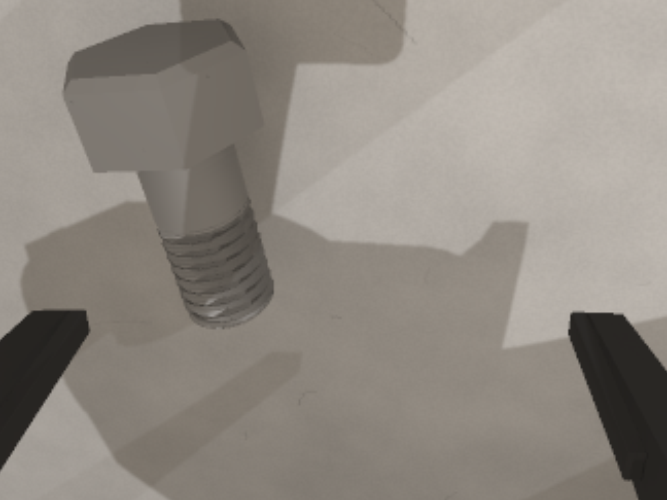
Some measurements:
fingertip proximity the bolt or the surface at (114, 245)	the bolt
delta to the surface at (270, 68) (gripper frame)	1.5 centimeters left; 2.5 centimeters up; 5.0 centimeters forward
